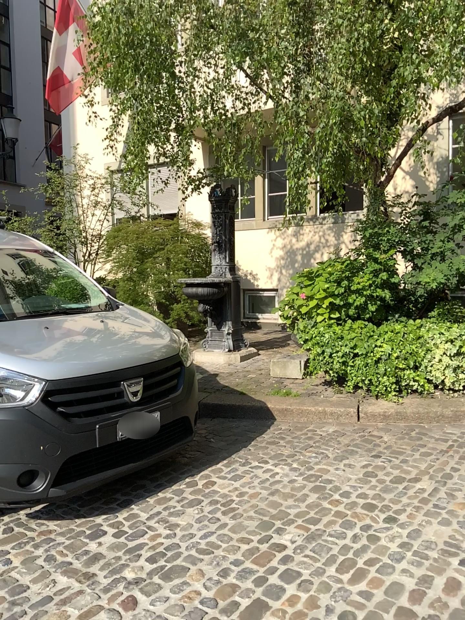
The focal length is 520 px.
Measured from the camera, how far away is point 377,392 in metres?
4.64

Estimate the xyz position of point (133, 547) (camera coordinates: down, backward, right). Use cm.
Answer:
(114, -246, -48)

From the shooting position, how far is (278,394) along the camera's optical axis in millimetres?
4973

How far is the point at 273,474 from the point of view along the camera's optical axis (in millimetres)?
3238

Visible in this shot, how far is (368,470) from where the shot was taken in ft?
10.6

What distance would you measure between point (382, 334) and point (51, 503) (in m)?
3.06

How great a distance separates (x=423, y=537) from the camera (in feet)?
8.01

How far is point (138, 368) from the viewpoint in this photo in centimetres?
297

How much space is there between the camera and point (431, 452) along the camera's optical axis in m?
3.45

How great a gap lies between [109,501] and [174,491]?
1.24ft

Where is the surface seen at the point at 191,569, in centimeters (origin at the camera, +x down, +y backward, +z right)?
(115, -227, -19)

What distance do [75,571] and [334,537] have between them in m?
1.21

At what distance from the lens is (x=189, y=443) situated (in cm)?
383

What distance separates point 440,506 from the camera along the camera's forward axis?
273cm

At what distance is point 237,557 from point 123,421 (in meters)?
0.95

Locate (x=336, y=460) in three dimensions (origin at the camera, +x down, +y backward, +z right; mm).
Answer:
(1006, -3414, 683)
